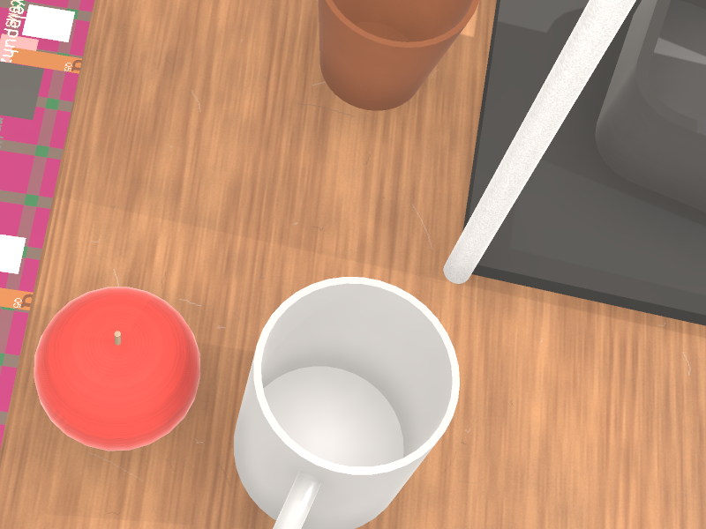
How far would I have to move to get from the point at x=380, y=193 to the point at x=80, y=16 in a straight line in centimetres?
80.9 centimetres
What is the distance between the camera and the point at x=651, y=179 in centimetres?
66.7 centimetres
I'd like the distance from the camera to the point at x=687, y=24. [centimetres]
71.9 centimetres
Give an estimate of the distance between the point at x=687, y=24 and the point at x=699, y=130. [centimetres]
12.0 centimetres
